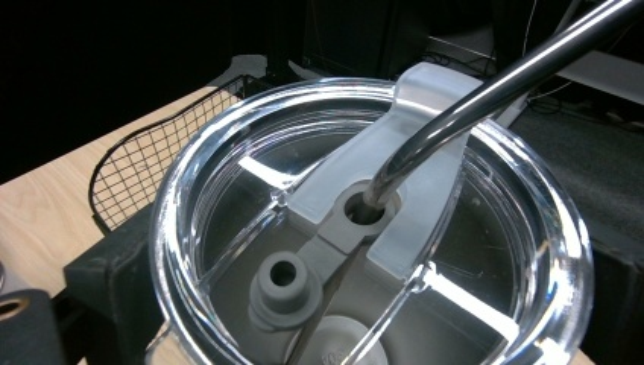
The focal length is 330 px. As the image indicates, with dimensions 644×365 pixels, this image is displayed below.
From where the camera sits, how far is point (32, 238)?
401mm

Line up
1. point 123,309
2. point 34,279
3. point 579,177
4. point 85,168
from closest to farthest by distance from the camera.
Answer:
point 123,309, point 34,279, point 85,168, point 579,177

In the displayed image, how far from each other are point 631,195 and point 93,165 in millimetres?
1874

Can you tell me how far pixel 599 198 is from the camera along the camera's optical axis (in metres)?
1.360

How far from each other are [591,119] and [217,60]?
1960 mm

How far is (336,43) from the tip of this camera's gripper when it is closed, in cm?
166.6

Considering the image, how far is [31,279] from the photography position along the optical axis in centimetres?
36.6

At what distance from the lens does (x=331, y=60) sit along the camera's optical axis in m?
1.699

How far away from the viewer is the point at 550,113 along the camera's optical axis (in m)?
1.774

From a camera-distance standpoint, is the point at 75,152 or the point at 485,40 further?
the point at 485,40

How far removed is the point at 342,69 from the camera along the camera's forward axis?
5.617ft

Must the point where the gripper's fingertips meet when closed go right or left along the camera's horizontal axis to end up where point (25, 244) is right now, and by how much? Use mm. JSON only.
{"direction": "left", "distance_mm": 367}

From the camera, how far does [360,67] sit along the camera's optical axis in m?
1.663

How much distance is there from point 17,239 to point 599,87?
201.2 cm

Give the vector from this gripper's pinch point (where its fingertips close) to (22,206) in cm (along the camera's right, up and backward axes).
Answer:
(-40.5, -2.5, -32.1)

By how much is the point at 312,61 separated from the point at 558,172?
1291 millimetres

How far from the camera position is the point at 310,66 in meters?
1.785

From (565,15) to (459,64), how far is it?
0.591m

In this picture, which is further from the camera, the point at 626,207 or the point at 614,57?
the point at 614,57

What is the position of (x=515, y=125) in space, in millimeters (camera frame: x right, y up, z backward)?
(993, 290, -1678)

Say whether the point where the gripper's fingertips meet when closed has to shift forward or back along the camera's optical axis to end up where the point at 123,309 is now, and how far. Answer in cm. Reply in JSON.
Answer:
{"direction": "back", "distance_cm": 5.4}

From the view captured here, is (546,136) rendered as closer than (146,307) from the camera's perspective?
No

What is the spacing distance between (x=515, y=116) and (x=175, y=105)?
1.660m

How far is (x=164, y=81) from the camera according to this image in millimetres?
1364

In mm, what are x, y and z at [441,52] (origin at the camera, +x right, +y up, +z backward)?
(770, 834, -2115)

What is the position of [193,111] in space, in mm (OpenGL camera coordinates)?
(-229, 126, -591)

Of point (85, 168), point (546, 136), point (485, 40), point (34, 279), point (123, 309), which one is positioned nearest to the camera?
point (123, 309)
